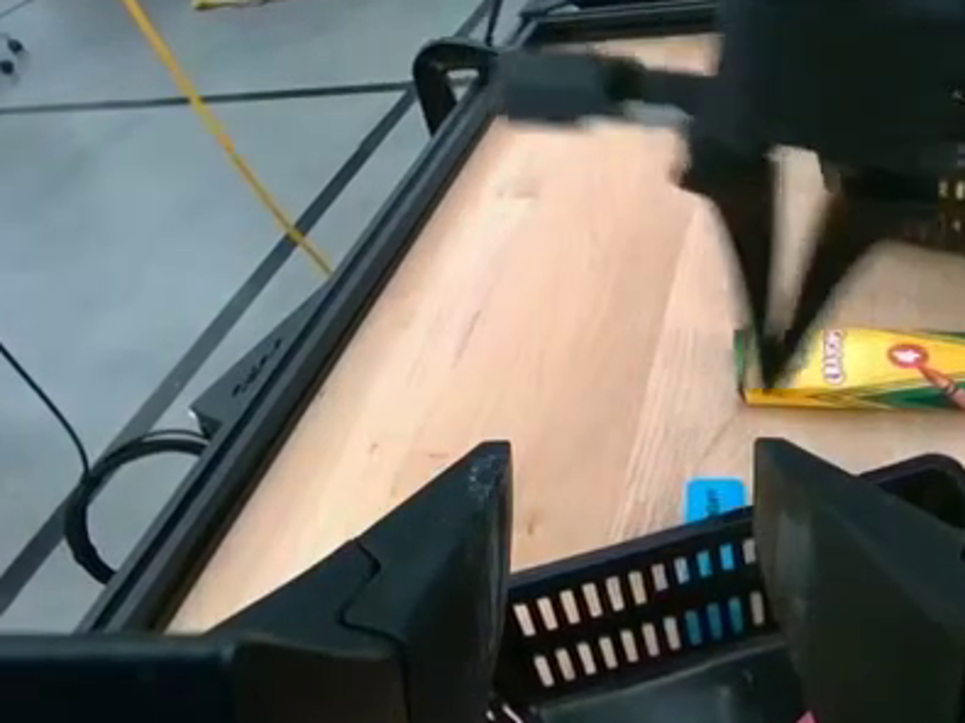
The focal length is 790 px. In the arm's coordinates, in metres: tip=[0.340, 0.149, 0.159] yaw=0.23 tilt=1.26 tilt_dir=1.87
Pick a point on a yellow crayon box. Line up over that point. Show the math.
Yellow crayon box: at (883, 370)
Spot straight below the gripper: below the image
Error right in the image ≈ 0.092 m
Error up in the image ≈ 0.164 m
Image right, in the arm's axes = (cos(yaw), sin(yaw)) = (cos(0.23), sin(0.23)) = (0.974, 0.228)
Image up, in the arm's axes = (-sin(yaw), cos(yaw)) = (-0.228, 0.974)
Move = error right × image right + error up × image up = 0.092 × (0.974, 0.228) + 0.164 × (-0.228, 0.974) = (0.052, 0.181) m
New position = tip + move = (0.340, 0.149) + (0.052, 0.181) = (0.392, 0.330) m
Distance to move = √(0.052² + 0.181²) = 0.188 m
Lined up before moving (within 0.02 m)? 0.188 ≥ 0.02, so no
